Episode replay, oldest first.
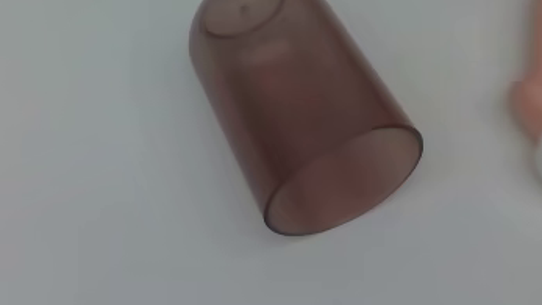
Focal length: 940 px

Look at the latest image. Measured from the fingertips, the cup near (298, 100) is 8.2 inches away.
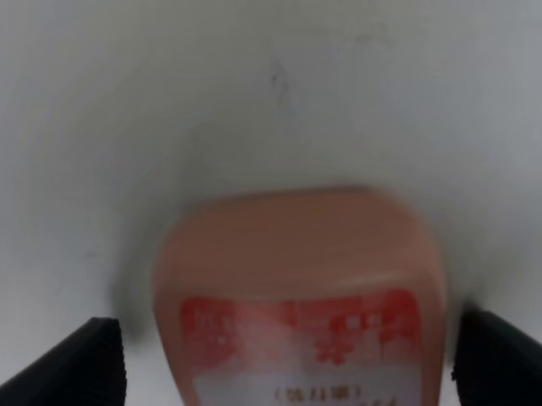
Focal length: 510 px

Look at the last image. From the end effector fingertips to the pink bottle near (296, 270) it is 1.3 inches.
